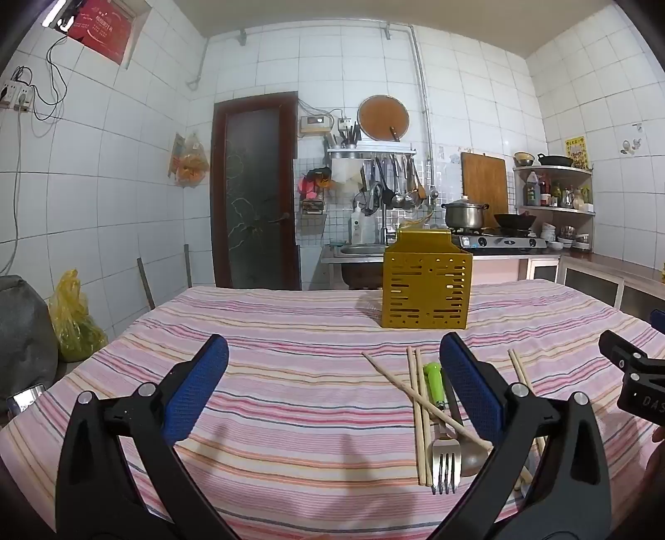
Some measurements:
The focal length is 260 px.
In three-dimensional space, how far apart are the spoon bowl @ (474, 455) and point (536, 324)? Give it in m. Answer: About 0.34 metres.
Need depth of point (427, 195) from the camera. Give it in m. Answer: About 1.65 metres.
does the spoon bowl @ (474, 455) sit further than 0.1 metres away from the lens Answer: Yes.
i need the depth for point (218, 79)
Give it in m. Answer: About 1.52 metres.
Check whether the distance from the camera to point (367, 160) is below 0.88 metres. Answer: No.
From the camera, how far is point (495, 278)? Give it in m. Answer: About 1.26 metres.
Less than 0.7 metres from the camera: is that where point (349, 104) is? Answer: No.
